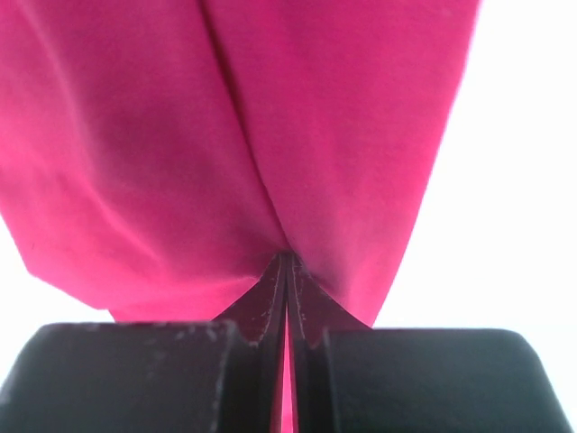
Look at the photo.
Do you think the surface at (27, 299) or the surface at (123, 152) is closer to the camera?
[a] the surface at (27, 299)
[b] the surface at (123, 152)
Answer:
b
Check whether the distance from the camera to the surface at (519, 185) is below 80 mm.
[a] Yes
[b] No
Answer:
b
What's the range from the camera to the surface at (283, 307)?
[a] 535 mm
[b] 97 mm
[c] 303 mm
[d] 172 mm
Answer:
b
Range to the surface at (480, 119)?
[a] 119 mm
[b] 66 mm
[c] 214 mm
Answer:
a
How far does the surface at (123, 152) sit from the surface at (283, 307)?
[a] 79 mm
[b] 114 mm
[c] 55 mm
Answer:
a
Depth reading at the surface at (457, 119)?
[a] 120 mm
[b] 322 mm
[c] 197 mm
[d] 527 mm
Answer:
a
What distance separates the surface at (180, 200) from the camera?
[a] 133 mm
[b] 263 mm
[c] 67 mm
Answer:
a
